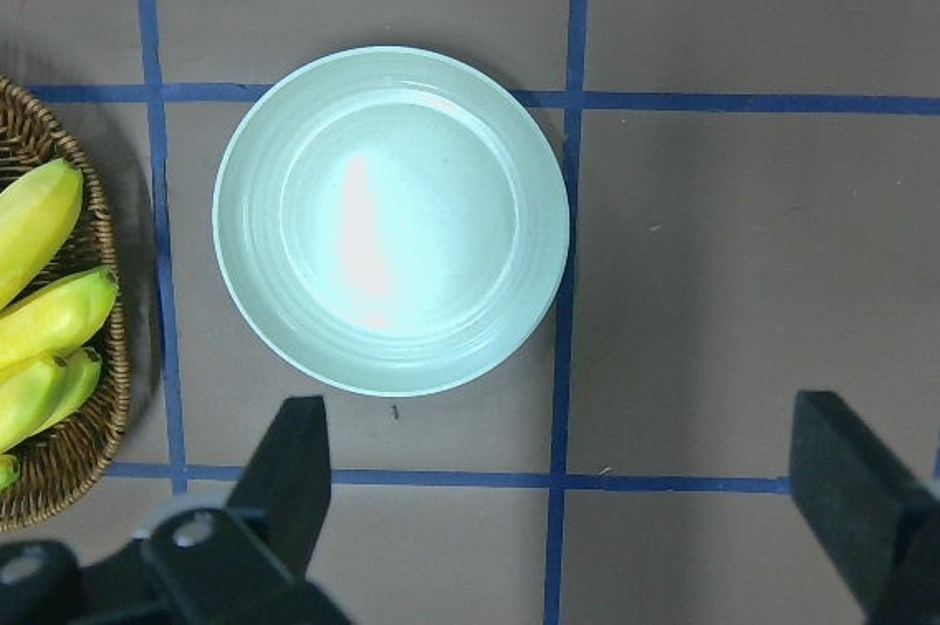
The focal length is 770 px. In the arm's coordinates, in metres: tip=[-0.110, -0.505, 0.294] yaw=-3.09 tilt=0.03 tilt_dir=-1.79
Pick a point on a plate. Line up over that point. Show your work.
Plate: pixel (393, 220)
Spot straight below the gripper: (530, 208)
Offset right in the image ~ -0.080 m
Offset up in the image ~ -0.008 m
Image right, in the arm's axes = (cos(yaw), sin(yaw)) = (cos(-3.09), sin(-3.09)) = (-0.999, -0.052)
Image up, in the arm's axes = (-sin(yaw), cos(yaw)) = (0.052, -0.999)
Move = offset right * image right + offset up * image up = -0.080 * (-0.999, -0.052) + (-0.008) * (0.052, -0.999) = (0.080, 0.012) m
Goal = tip + move = (-0.110, -0.505) + (0.080, 0.012) = (-0.030, -0.493) m
Distance to move = sqrt(0.080**2 + 0.012**2) = 0.081 m
Lined up before the move (within 0.02 m)? 0.081 >= 0.02, so no
